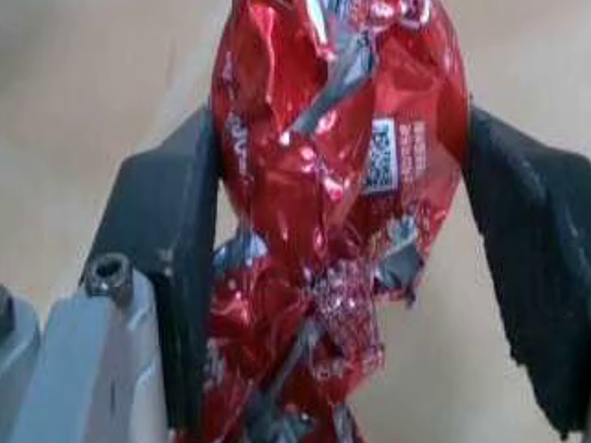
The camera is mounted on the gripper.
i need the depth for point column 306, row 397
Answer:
roughly 13.8 cm
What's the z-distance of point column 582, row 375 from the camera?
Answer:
roughly 10.0 cm
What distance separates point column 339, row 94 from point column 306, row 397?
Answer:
roughly 5.2 cm
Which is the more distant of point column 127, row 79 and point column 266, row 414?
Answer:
point column 127, row 79
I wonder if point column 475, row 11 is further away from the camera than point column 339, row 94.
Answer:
yes
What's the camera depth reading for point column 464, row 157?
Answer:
roughly 13.6 cm
